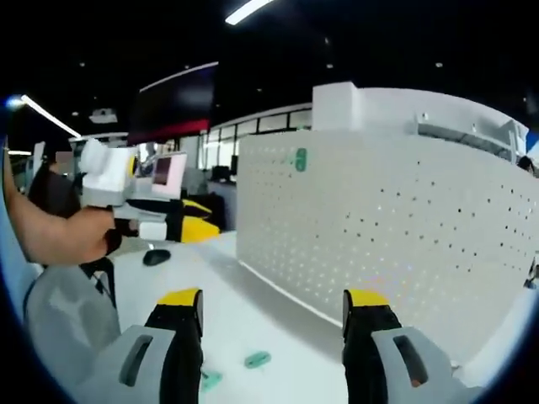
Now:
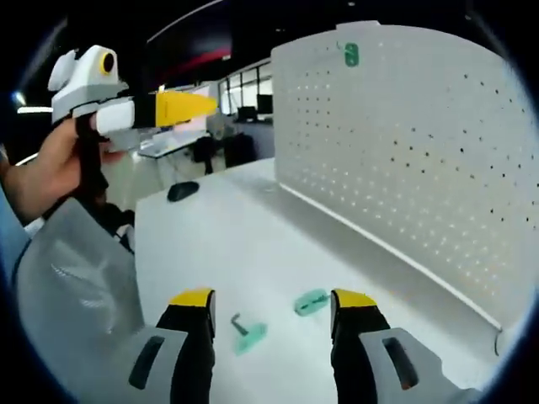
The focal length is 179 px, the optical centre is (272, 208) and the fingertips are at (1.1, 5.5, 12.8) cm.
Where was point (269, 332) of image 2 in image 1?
[224, 378]
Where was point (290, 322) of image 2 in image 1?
[240, 373]
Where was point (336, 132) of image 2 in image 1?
[285, 224]
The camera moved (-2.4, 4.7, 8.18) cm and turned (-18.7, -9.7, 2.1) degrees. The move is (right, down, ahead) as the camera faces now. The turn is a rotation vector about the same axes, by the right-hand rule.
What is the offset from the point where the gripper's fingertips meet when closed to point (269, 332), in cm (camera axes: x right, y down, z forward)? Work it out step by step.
In image 1: (224, 378)
Lens distortion: too large to triangulate
Depth by eye: about 16.9 cm
Right of the camera: about -0.4 cm
Down from the camera: about 14.2 cm
From the fingertips = (right, down, depth) - fingertips = (-0.4, 14.2, 16.9) - (1.1, 5.5, 12.8) = (-1.5, 8.7, 4.1) cm
Between the fingers? no
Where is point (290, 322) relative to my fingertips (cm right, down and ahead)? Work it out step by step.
In image 1: (240, 373)
Lens distortion: too large to triangulate
Depth by eye: about 17.9 cm
Right of the camera: about 2.1 cm
Down from the camera: about 13.5 cm
From the fingertips = (right, down, depth) - fingertips = (2.1, 13.5, 17.9) - (1.1, 5.5, 12.8) = (1.0, 8.0, 5.1) cm
Between the fingers? no
